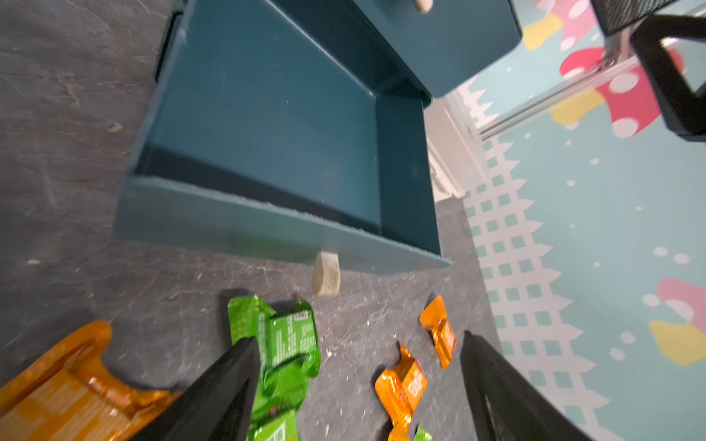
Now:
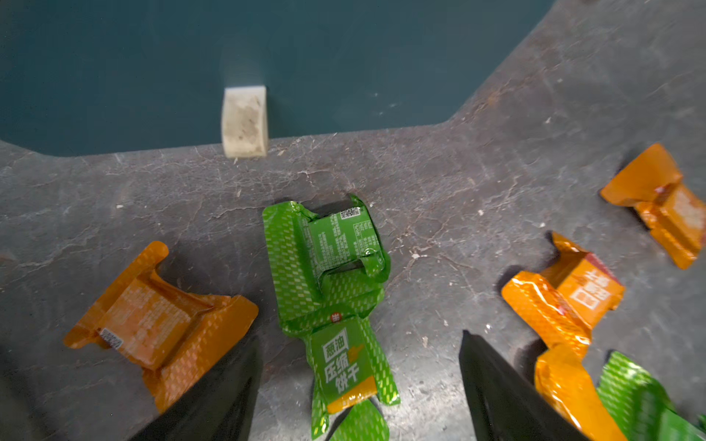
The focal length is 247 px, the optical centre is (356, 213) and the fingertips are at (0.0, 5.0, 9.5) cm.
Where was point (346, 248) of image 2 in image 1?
[294, 346]
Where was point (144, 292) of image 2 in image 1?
[73, 390]
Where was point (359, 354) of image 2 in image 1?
out of view
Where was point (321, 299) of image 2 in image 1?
[265, 393]
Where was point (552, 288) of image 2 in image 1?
[399, 382]
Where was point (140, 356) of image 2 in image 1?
out of view
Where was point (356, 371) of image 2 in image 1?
out of view
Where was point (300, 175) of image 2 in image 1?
[259, 270]
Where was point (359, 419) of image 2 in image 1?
out of view
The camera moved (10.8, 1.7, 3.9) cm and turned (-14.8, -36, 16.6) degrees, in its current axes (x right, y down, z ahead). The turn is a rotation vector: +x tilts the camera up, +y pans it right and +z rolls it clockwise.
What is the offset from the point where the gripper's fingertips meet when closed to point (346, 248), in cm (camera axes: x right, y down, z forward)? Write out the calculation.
In image 1: (294, 346)
Lens distortion: small
With the camera's turn undone = (294, 346) rotated by (14.8, 36, -16.6) degrees = (485, 268)
Disparity in x = 485 - 346 = 139 px
Pixels from centre = 485 - 356 = 129 px
Depth = (focal length * move right - pixels from centre * move ahead) / disparity = (247 * 10.8 - 129 * 3.9) / 139 = (2667.6 - 503.1) / 139 = 2164.5 / 139 = 15.6 cm
Right of the camera ~ -0.6 cm
Down from the camera ~ 2.0 cm
From the fingertips = (right, down, depth) - fingertips = (-0.6, 2.0, 15.6) - (0.0, 5.0, 9.5) = (-0.6, -3.0, 6.1) cm
Between the fingers? no
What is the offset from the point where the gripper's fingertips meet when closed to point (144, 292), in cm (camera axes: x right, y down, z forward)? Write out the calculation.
In image 1: (73, 390)
Lens distortion: small
With the camera's turn undone = (73, 390) rotated by (14.8, 36, -16.6) degrees = (340, 300)
Disparity in x = 340 - 144 = 196 px
Pixels from centre = 340 - 356 = -16 px
Depth = (focal length * move right - pixels from centre * move ahead) / disparity = (247 * 10.8 - (-16) * 3.9) / 196 = (2667.6 - (-62.4)) / 196 = 2730 / 196 = 13.9 cm
Right of the camera ~ -12.0 cm
Down from the camera ~ 4.2 cm
From the fingertips = (right, down, depth) - fingertips = (-12.0, 4.2, 13.9) - (0.0, 5.0, 9.5) = (-12.0, -0.8, 4.4) cm
Between the fingers? no
